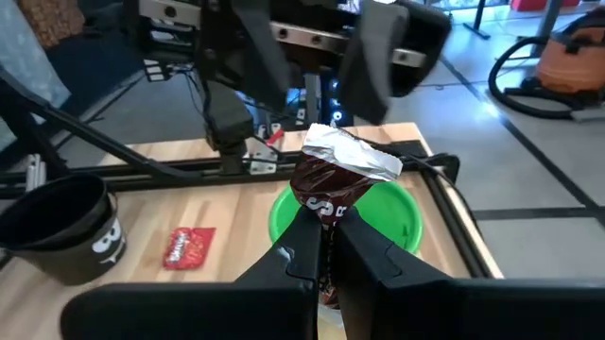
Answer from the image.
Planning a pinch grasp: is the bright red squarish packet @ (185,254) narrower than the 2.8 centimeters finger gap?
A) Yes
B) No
B)
